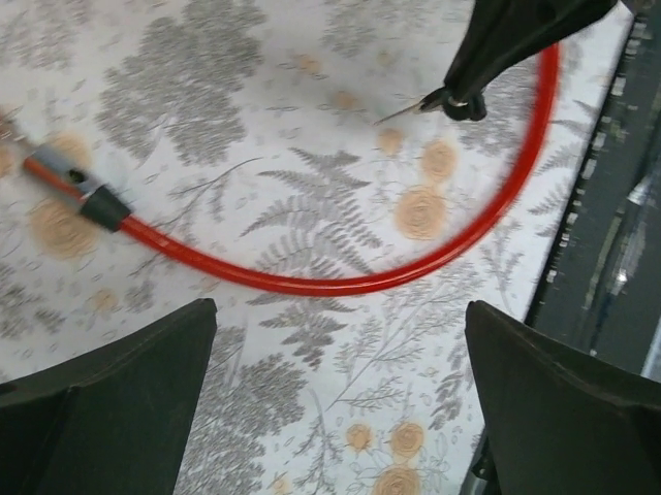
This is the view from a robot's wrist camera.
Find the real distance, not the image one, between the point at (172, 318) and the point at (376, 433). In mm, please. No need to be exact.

255

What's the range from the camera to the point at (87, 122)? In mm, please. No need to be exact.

282

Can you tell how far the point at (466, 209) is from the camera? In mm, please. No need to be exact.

334

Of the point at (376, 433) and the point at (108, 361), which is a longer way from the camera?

point at (376, 433)

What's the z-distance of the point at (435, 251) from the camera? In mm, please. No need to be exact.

332

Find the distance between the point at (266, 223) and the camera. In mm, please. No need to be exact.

307

